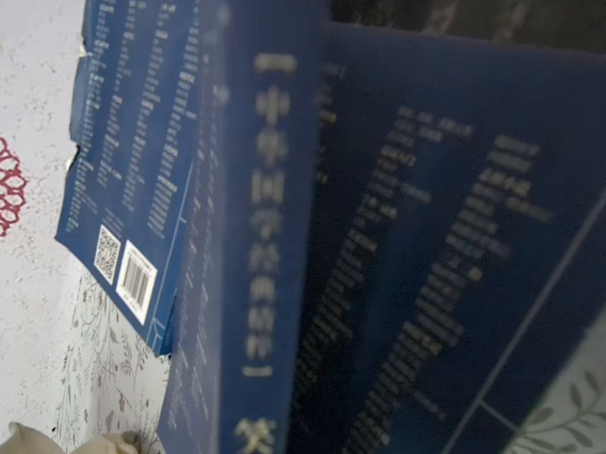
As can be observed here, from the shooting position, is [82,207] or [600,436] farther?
[82,207]

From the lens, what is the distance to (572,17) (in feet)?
0.409

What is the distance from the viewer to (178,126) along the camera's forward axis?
180 millimetres

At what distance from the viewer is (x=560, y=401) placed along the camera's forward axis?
0.413ft

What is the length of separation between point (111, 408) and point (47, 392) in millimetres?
343

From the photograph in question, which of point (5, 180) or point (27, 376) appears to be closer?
point (5, 180)

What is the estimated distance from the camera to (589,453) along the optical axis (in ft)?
0.392

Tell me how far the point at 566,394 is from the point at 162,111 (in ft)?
0.593

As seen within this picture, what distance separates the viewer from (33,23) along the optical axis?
0.453 meters

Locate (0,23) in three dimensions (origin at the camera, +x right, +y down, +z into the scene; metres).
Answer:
(-0.338, -0.211, 0.434)

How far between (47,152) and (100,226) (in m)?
0.370

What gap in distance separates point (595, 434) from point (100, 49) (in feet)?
0.873

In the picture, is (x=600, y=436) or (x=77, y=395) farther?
(x=77, y=395)

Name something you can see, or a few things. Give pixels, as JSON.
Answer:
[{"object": "dark blue paperback", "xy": [256, 292]}]

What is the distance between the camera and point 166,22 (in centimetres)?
19.0

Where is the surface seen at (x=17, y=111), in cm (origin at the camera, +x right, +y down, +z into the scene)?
(-35.3, -13.3, 47.3)

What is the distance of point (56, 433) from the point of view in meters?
0.587

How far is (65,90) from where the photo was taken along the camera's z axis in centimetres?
49.7
